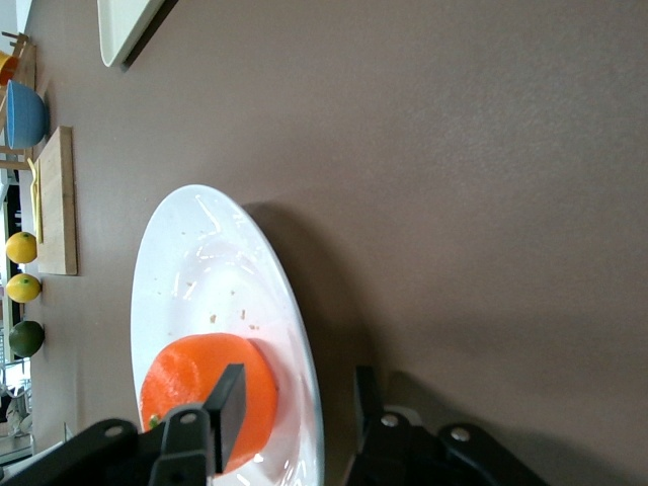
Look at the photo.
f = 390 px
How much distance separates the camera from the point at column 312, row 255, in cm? 20.2 cm.
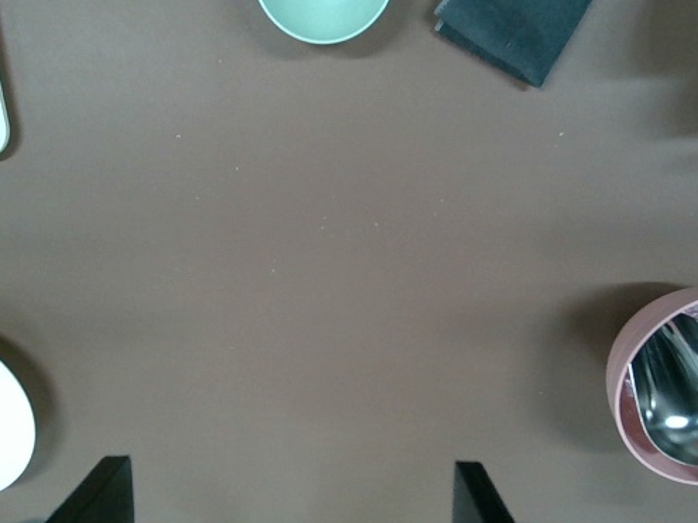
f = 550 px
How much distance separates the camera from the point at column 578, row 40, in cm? 50.8 cm.
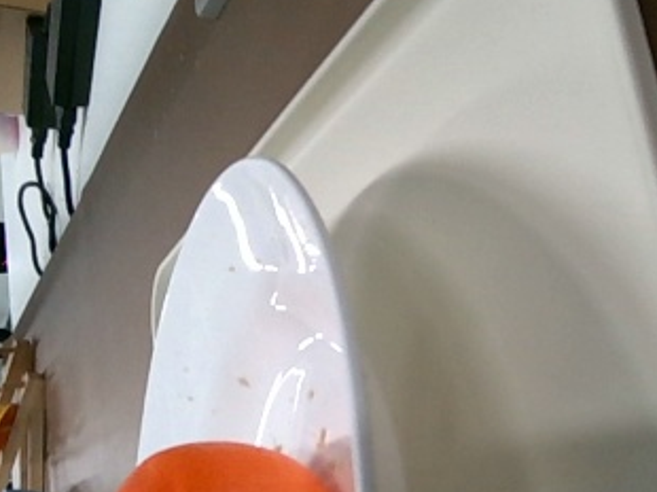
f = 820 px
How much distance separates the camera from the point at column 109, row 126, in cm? 66.1 cm.
